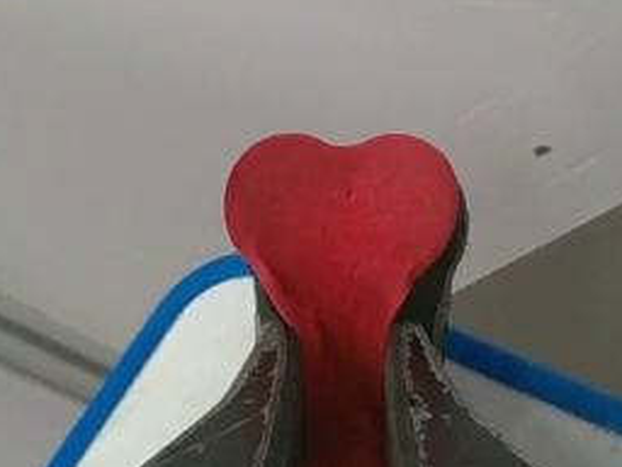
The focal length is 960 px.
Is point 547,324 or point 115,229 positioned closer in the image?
point 547,324

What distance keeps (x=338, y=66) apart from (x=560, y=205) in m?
0.100

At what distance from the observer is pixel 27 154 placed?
1.440 feet

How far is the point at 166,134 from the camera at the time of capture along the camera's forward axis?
397 mm

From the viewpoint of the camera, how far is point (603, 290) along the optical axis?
0.330 meters

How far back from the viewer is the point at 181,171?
1.364 ft

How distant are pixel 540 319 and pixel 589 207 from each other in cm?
4.6

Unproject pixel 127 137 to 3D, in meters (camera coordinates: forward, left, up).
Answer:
(0.407, 0.077, 0.041)

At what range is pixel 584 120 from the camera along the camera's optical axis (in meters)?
0.322

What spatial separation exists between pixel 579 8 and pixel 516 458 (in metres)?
0.218

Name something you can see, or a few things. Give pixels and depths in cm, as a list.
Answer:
- eraser (341, 232): 14.6 cm

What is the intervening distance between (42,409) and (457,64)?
1.195ft

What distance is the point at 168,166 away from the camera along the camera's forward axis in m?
0.415

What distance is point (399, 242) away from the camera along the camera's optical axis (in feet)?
0.476

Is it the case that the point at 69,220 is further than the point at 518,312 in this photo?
Yes

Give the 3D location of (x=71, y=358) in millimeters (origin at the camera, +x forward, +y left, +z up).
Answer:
(578, 141, -74)

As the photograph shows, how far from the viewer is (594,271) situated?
34.0 centimetres

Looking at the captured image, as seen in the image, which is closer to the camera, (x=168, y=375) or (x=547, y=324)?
(x=168, y=375)
